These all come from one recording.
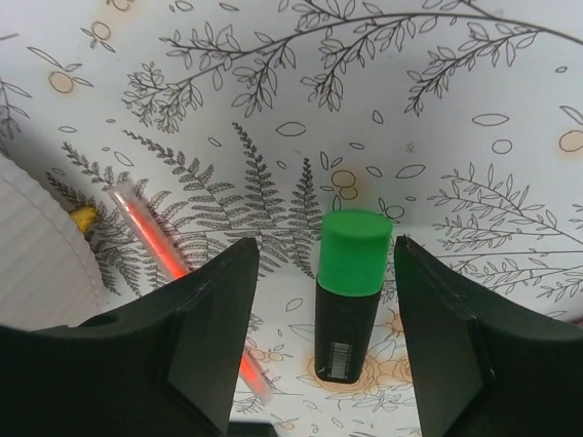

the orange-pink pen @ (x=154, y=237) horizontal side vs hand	Left
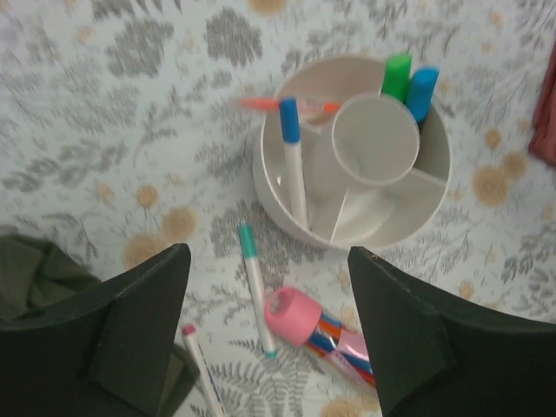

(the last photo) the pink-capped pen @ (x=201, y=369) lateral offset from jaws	Left 6.1 cm
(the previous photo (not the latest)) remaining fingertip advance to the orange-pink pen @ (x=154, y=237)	1.3 cm
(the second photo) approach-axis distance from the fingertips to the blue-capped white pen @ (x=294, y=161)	10.8 cm
